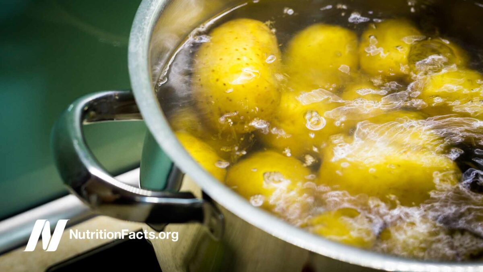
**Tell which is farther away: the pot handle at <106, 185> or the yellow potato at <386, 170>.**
yellow potato

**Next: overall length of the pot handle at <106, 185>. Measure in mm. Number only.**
95

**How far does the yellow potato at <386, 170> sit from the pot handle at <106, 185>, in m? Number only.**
0.162

